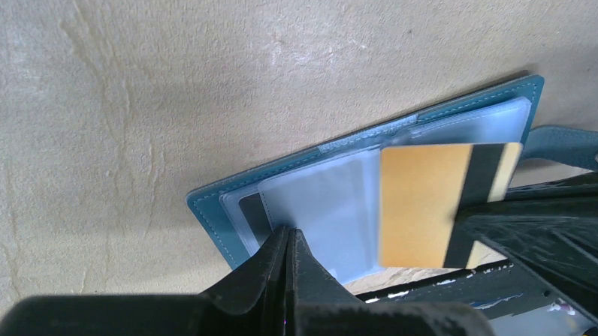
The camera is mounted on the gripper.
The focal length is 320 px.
Operator: Is the tan credit card to be moved right or left in the image to line up with the gripper, which stays still?
Robot: left
Operator: hey, quick one: which side does the steel-blue card holder at [524, 87] need to scoot toward to be centred horizontally in the picture?
Robot: left
Operator: Going by the picture alone, is the steel-blue card holder at [524, 87] up or down from the tan credit card? One word.
Robot: up
